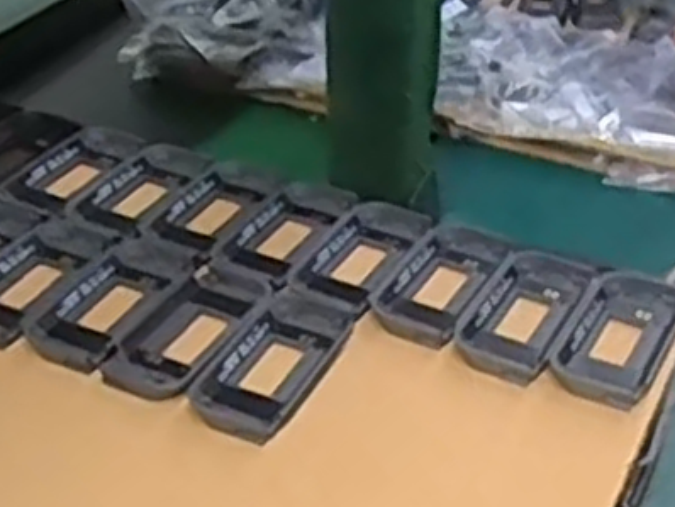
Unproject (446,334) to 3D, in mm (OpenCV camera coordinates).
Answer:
(43, 32, 437)

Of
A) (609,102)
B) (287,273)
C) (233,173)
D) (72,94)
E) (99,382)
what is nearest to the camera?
(99,382)

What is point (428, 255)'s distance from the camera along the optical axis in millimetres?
483

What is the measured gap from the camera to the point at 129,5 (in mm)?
799

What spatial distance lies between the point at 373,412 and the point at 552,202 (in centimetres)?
30.5

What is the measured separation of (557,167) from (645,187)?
55mm

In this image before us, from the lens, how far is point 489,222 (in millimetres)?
681

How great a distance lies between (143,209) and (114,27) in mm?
313

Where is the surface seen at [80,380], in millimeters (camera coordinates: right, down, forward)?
(-97, 48, 424)

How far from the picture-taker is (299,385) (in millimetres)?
418

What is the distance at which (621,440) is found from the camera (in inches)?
15.53

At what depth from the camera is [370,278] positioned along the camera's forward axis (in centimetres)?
47.5

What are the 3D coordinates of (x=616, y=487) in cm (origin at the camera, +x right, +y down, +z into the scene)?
(9.6, 8.0, 37.6)

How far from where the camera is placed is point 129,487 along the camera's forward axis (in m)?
0.384

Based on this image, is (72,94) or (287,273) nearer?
(287,273)

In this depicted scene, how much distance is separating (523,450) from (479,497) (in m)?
0.028

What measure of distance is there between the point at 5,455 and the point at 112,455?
3.9 centimetres

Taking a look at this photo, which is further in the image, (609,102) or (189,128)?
(189,128)

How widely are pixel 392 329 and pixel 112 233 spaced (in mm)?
137

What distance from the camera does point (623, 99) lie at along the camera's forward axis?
0.699m

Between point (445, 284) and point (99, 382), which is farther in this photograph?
point (445, 284)

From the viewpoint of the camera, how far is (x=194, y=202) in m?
0.518

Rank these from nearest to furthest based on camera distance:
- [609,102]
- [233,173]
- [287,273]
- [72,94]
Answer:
[287,273]
[233,173]
[609,102]
[72,94]
